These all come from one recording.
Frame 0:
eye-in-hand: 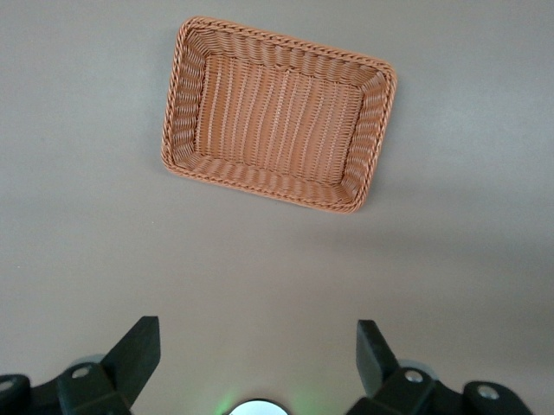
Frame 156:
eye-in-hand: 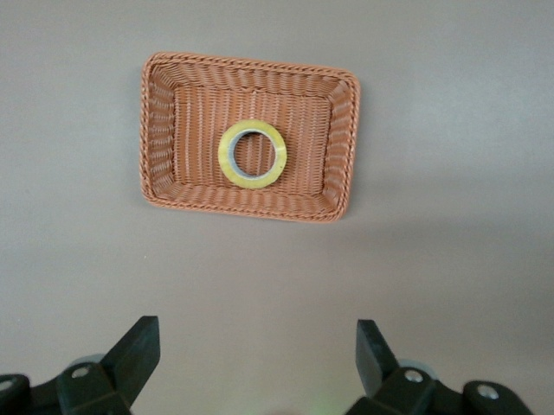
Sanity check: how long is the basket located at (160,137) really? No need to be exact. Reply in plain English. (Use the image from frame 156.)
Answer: The physical length of the basket located at (160,137) comes to roughly 14 inches.
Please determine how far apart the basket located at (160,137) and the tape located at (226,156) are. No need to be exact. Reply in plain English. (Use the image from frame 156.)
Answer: Taking depth into account, the basket located at (160,137) and the tape located at (226,156) are 5 inches apart.
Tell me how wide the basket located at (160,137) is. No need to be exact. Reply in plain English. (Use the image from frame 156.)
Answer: The breadth of the basket located at (160,137) is about 10 inches.
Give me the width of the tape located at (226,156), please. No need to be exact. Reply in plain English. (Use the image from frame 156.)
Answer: Width-wise, the tape located at (226,156) comes in at 5 inches.
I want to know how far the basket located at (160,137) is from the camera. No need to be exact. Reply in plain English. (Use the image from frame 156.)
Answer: From where the picture was taken, the basket located at (160,137) is about 23 inches away.
